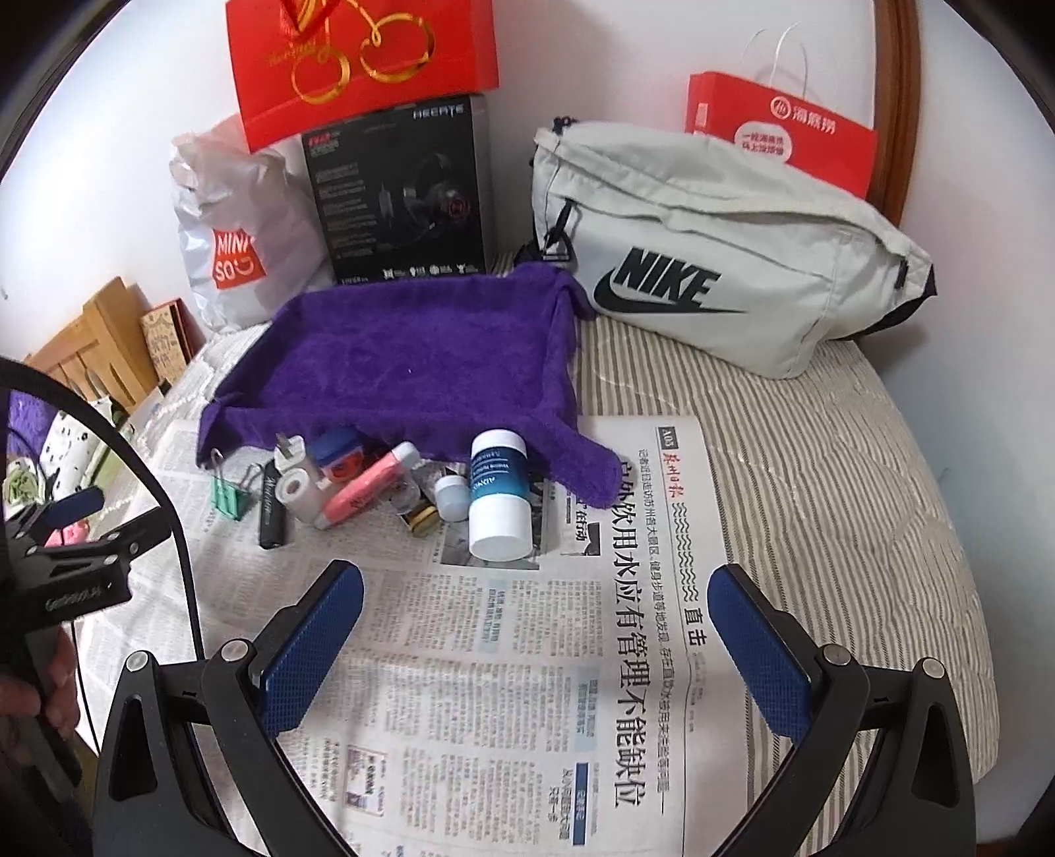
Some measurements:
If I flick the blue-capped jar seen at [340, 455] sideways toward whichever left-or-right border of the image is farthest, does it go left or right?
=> Right
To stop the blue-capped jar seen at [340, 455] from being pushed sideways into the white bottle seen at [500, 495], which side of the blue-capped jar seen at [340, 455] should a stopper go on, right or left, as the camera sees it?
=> Right
